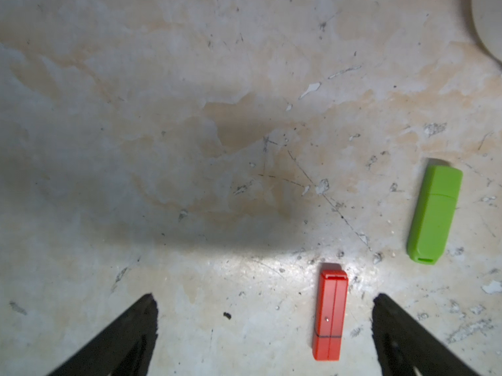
How far would my fingertips travel in a straight line to get to the red flash drive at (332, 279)? (Unit: m)
0.057 meters
